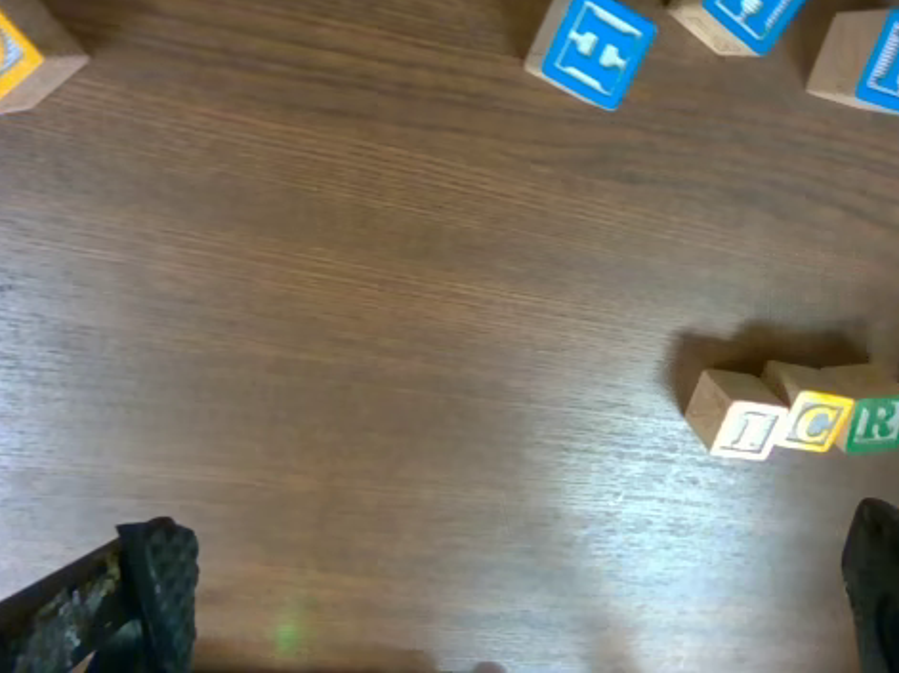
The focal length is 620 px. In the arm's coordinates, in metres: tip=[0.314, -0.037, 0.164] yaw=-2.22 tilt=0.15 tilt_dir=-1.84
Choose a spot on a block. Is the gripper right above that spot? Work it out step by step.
Block: pixel (888, 46)
Where the gripper would land: (440, 247)
Gap right in the image ≈ 0.158 m
Gap up in the image ≈ 0.077 m
Image right, in the arm's axes = (cos(yaw), sin(yaw)) = (cos(-2.22), sin(-2.22)) = (-0.605, -0.797)
Image up, in the arm's axes = (-sin(yaw), cos(yaw)) = (0.797, -0.605)
Move = gap right × image right + gap up × image up = 0.158 × (-0.605, -0.797) + 0.077 × (0.797, -0.605) = (-0.034, -0.173) m
Goal = tip + move = (0.314, -0.037) + (-0.034, -0.173) = (0.280, -0.210) m
Length of the move = √((-0.034)² + (-0.173)²) = 0.176 m
Lined up (within 0.02 m)? 0.176 ≥ 0.02, so no
